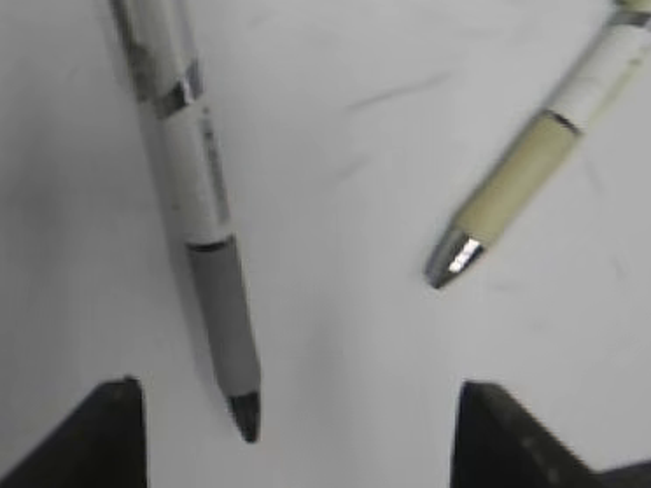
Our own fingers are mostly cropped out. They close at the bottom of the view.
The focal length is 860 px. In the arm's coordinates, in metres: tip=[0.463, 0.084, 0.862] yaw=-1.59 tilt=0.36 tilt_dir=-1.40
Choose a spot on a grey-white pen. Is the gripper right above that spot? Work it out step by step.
Grey-white pen: at (177, 140)
Where the gripper would land: (159, 248)
Gap right in the image ~ 0.004 m
Gap up in the image ~ 0.026 m
Image right, in the arm's axes = (cos(yaw), sin(yaw)) = (cos(-1.59), sin(-1.59)) = (-0.019, -1.000)
Image up, in the arm's axes = (-sin(yaw), cos(yaw)) = (1.000, -0.019)
Move = gap right * image right + gap up * image up = 0.004 * (-0.019, -1.000) + 0.026 * (1.000, -0.019) = (0.026, -0.004) m
Goal = tip + move = (0.463, 0.084) + (0.026, -0.004) = (0.489, 0.080) m
Distance to move = sqrt(0.026**2 + (-0.004)**2) = 0.026 m
Lined up (within 0.02 m)? 0.026 >= 0.02, so no
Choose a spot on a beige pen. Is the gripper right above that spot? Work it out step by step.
Beige pen: at (587, 79)
Where the gripper would land: (159, 248)
Gap right in the image ~ 0.118 m
Gap up in the image ~ 0.034 m
Image right, in the arm's axes = (cos(yaw), sin(yaw)) = (cos(-1.59), sin(-1.59)) = (-0.019, -1.000)
Image up, in the arm's axes = (-sin(yaw), cos(yaw)) = (1.000, -0.019)
Move = gap right * image right + gap up * image up = 0.118 * (-0.019, -1.000) + 0.034 * (1.000, -0.019) = (0.032, -0.119) m
Goal = tip + move = (0.463, 0.084) + (0.032, -0.119) = (0.495, -0.035) m
Distance to move = sqrt(0.032**2 + (-0.119)**2) = 0.123 m
Lined up (within 0.02 m)? 0.123 >= 0.02, so no
